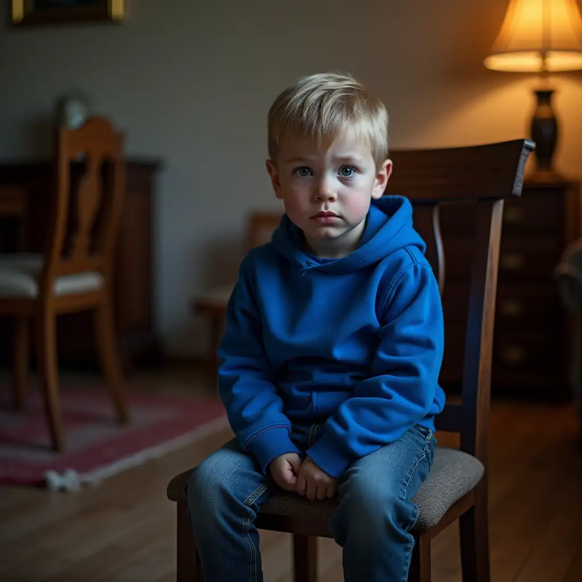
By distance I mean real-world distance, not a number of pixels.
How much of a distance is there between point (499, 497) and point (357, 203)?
1.30 meters

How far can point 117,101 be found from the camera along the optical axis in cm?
436

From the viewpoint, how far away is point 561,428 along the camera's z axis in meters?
3.05

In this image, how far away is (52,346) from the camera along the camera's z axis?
105 inches

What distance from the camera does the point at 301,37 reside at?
395 cm

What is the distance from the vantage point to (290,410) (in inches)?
50.4

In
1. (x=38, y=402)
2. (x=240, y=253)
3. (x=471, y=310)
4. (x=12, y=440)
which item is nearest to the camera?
(x=471, y=310)

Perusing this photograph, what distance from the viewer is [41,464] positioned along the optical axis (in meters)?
2.55

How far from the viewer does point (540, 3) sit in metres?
3.30

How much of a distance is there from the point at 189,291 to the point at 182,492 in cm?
308

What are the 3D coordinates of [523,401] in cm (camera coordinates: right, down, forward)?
(90, 43, 346)

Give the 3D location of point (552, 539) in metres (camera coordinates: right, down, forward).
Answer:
(0.58, 0.55, 1.99)

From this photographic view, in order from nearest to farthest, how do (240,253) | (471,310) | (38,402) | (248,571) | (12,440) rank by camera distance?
(248,571) < (471,310) < (12,440) < (38,402) < (240,253)

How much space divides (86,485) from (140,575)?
650 mm

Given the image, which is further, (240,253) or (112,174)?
(240,253)

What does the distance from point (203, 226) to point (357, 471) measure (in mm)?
3192

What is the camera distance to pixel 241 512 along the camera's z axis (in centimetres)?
117

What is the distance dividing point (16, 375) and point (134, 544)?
1.40 metres

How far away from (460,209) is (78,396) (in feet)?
5.35

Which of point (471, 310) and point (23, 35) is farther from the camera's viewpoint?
point (23, 35)

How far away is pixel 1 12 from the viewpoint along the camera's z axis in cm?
455

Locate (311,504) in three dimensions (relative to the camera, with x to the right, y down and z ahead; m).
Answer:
(0.03, 0.28, 1.16)

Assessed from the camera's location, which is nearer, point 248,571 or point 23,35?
point 248,571
